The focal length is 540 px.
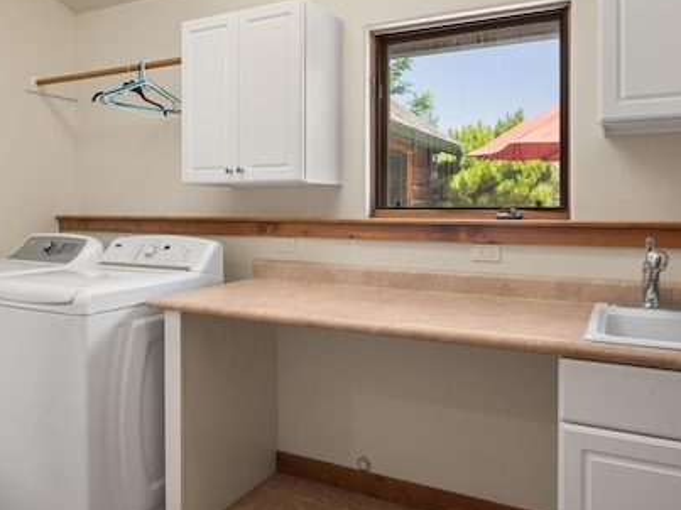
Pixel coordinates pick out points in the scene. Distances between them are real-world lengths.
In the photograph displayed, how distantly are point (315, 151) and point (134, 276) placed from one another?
34.7 inches

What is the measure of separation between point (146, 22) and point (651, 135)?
259cm

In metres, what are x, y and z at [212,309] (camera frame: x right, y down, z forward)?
(-0.42, 0.18, 1.83)

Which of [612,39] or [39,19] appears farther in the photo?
[39,19]

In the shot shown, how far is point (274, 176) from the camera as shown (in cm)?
219

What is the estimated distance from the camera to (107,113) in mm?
3167

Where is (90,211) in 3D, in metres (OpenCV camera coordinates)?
(-1.45, -0.26, 3.29)

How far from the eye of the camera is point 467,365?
210 centimetres

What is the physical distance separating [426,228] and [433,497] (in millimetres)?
1091

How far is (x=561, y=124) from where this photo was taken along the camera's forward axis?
1979mm

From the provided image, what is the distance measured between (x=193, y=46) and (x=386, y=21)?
840 mm

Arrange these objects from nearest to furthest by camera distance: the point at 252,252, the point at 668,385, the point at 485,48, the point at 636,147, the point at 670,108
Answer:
the point at 668,385
the point at 670,108
the point at 636,147
the point at 485,48
the point at 252,252

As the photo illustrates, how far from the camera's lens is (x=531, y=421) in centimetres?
198

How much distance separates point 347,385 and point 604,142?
145cm

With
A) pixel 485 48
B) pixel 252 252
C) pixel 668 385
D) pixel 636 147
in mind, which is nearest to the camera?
pixel 668 385

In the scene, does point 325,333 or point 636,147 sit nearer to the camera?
point 636,147

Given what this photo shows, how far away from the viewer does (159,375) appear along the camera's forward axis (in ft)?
7.11

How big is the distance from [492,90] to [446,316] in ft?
3.42

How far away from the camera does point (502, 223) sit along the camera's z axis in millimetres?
2006

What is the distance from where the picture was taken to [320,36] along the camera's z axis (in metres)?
2.19

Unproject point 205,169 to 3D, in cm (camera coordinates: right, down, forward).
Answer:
(-58, -37, 237)

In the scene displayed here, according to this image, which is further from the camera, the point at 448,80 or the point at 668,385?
the point at 448,80

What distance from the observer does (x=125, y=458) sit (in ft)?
6.69
